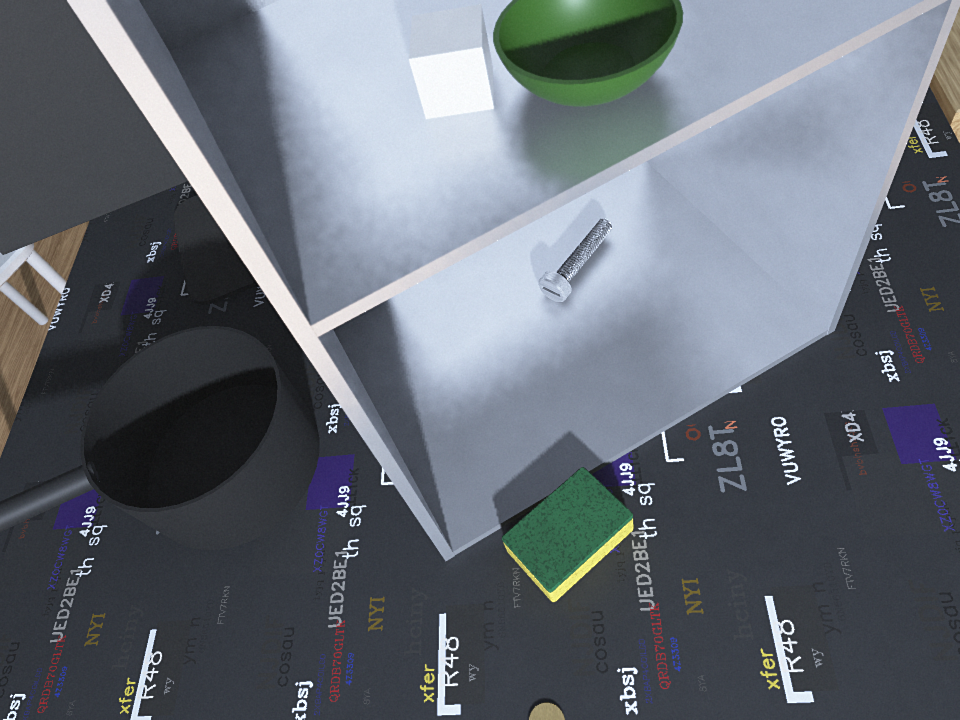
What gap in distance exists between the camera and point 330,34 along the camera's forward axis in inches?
17.91

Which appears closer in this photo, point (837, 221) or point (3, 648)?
point (837, 221)

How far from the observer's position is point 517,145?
372 millimetres

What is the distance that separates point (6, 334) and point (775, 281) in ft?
6.90

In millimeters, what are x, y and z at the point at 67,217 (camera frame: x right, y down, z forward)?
(-411, -142, 742)

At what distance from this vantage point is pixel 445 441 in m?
0.64

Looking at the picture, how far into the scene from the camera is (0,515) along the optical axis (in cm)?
56.6

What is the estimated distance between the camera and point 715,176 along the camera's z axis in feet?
2.22

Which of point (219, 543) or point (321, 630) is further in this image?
point (219, 543)

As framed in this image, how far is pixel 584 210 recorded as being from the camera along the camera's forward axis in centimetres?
75.9

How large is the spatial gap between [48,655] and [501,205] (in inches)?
21.50

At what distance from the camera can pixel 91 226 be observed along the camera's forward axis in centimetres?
89.6

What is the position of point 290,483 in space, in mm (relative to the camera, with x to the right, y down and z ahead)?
(-158, 103, 623)

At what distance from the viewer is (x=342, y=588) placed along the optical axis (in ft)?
1.96

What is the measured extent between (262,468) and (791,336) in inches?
17.84

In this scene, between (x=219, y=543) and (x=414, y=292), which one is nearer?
(x=219, y=543)

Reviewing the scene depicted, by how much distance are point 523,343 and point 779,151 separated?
26.4 centimetres
